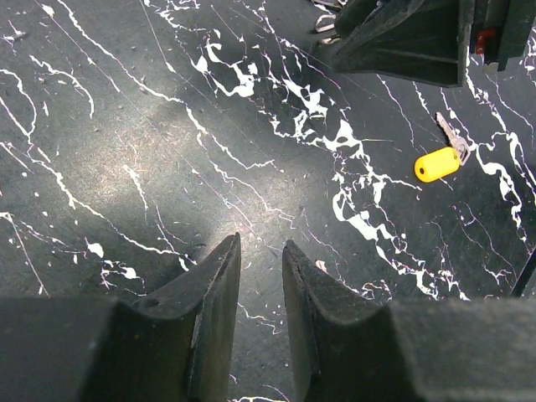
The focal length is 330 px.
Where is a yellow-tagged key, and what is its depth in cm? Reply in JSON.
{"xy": [436, 165], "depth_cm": 27.5}
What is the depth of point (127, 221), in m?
0.183
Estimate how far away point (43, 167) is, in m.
0.168
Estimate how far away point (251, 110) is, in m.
0.215
